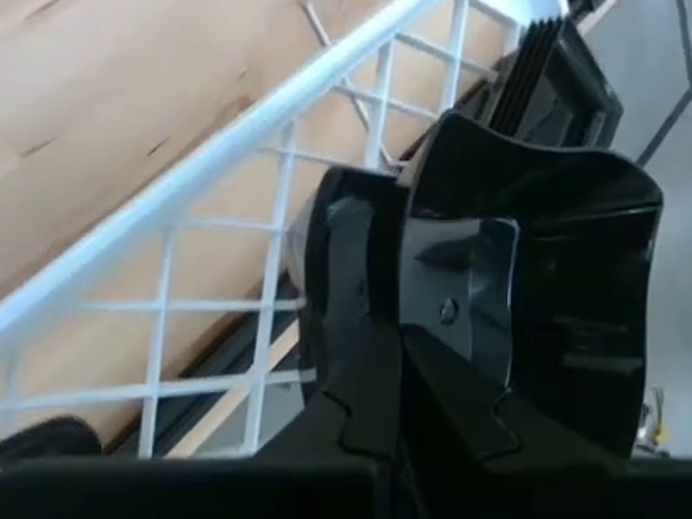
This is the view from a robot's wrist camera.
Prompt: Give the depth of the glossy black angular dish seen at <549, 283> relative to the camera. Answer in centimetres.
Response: around 15.4 cm

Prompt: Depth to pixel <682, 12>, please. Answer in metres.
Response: around 2.577 m

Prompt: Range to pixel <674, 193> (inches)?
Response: around 111.9 in

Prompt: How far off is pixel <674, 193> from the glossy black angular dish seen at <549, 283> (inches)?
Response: around 125.1 in

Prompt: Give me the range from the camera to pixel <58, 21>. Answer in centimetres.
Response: around 25.5 cm

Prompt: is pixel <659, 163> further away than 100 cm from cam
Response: yes

